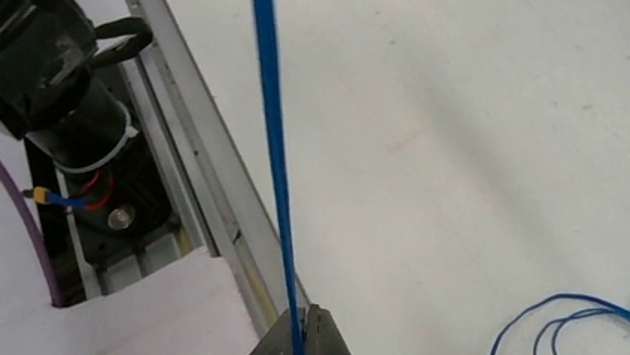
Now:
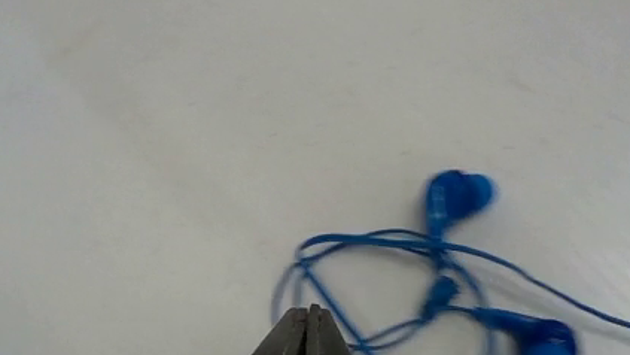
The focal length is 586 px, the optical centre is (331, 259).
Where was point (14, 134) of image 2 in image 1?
[360, 196]
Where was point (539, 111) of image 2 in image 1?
out of view
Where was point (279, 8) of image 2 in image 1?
[551, 139]
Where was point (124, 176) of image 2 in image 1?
[437, 240]
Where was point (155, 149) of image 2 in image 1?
[459, 226]
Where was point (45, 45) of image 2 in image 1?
[381, 136]
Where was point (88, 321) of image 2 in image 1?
[412, 330]
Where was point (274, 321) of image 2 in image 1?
out of view
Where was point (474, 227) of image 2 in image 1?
out of view
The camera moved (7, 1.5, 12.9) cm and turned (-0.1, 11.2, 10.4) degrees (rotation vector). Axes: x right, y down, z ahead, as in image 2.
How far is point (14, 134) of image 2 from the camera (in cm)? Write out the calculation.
Match in image 1: (360, 196)
Lens distortion: small
Without the rotation = (360, 196) rotated by (0.1, -11.2, -10.4) degrees = (233, 200)
Shift in x = 233 - 14 = 219 px
Pixels from centre = 233 - 331 = -98 px
Depth = (focal length × move right - pixels from centre × move ahead) / shift = (586 × 7 - (-98) × 12.9) / 219 = (4102 - (-1264.2)) / 219 = 5366.2 / 219 = 24.5 cm
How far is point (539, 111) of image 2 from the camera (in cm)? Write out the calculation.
Match in image 1: out of view, so can't triangulate
Depth ≈ 20.3 cm
